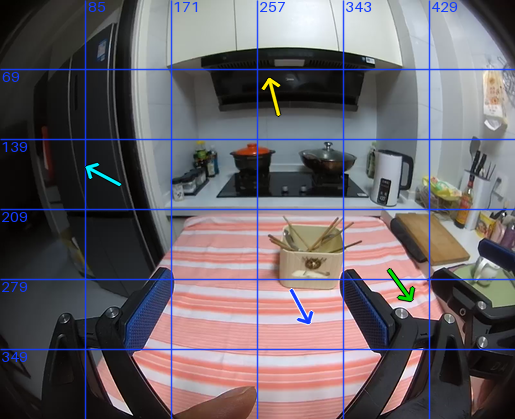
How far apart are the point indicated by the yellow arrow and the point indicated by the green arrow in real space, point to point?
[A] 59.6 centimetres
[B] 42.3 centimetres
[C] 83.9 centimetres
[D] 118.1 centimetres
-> [D] 118.1 centimetres
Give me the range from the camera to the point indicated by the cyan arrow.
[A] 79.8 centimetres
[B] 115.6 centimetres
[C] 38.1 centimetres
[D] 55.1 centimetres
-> [A] 79.8 centimetres
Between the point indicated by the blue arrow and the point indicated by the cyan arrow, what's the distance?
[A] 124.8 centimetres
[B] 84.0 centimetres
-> [A] 124.8 centimetres
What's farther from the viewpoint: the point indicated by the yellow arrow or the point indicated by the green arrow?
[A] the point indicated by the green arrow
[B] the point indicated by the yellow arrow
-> [B] the point indicated by the yellow arrow
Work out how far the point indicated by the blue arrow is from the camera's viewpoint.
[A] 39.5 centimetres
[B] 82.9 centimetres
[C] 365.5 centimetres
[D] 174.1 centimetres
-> [A] 39.5 centimetres
